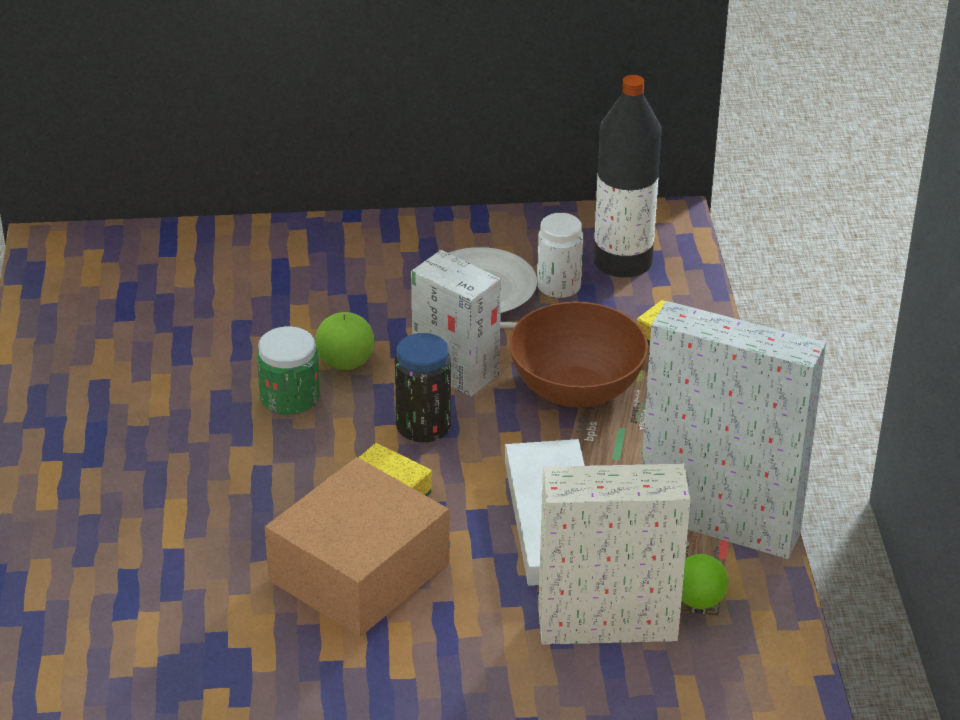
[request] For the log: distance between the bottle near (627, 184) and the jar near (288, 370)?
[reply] ~2 feet
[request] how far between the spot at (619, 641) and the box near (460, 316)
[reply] ~2 feet
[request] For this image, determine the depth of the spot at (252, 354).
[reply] ~10 feet
